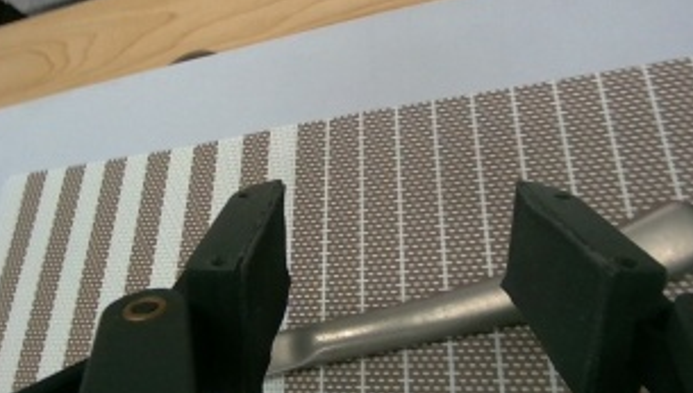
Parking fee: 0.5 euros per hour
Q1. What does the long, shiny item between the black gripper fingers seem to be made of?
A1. Silvery metal

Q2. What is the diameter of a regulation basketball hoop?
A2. 18 inches (about 46 cm)

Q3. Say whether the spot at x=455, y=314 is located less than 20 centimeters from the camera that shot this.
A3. Yep.

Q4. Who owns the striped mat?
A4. I can't tell from the photo who owns the mat.

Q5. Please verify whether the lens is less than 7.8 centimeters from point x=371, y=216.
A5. Nope.

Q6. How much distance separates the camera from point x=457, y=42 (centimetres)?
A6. Somewhere near 17.5 centimeters.

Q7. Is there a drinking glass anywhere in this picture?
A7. No, there is no drinking glass in view.

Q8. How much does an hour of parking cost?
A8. An hour of parking costs 0.5 euros.

